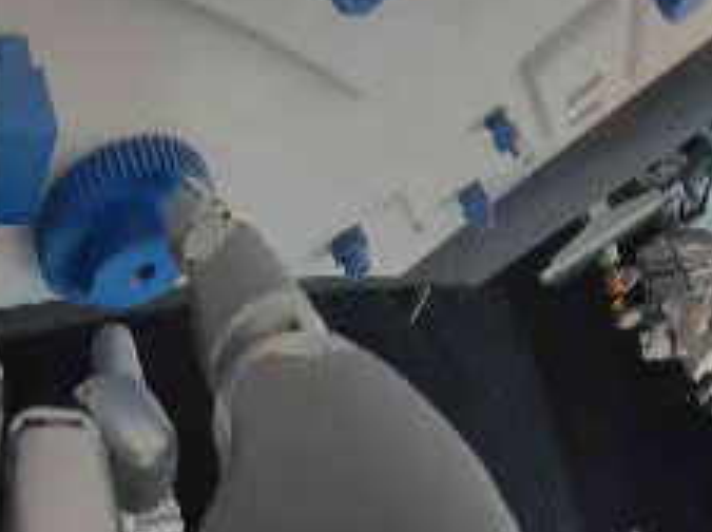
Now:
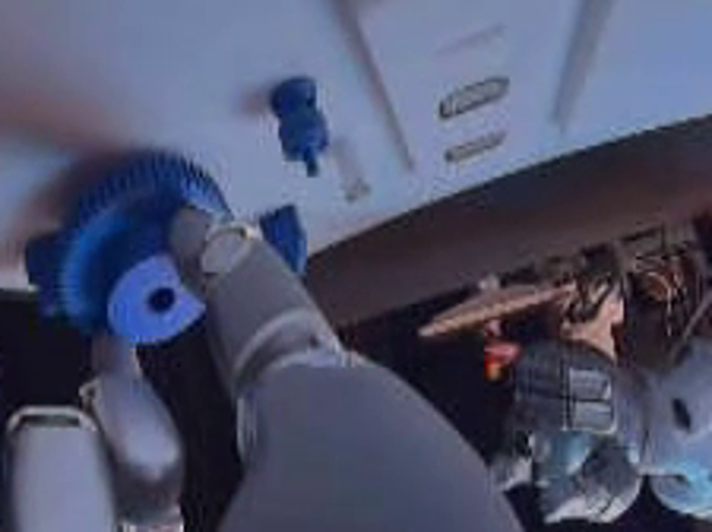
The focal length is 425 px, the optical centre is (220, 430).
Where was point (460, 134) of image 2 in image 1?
[578, 109]
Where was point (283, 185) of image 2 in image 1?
[477, 168]
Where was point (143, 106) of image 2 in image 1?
[433, 137]
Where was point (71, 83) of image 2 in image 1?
[412, 131]
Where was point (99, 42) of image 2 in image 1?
[432, 110]
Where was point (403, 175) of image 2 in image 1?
[548, 141]
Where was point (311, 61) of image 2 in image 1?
[508, 98]
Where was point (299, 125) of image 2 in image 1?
[506, 133]
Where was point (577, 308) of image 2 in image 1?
[686, 208]
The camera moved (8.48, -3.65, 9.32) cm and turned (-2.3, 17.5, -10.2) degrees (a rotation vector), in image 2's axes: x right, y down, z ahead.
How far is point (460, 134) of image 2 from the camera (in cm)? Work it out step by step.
Match in image 1: (578, 109)
Lens distortion: too large to triangulate
Depth by eye ≈ 12.4 cm
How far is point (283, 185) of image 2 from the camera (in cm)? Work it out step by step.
Match in image 1: (477, 168)
Lens distortion: too large to triangulate
Depth by eye ≈ 16.2 cm
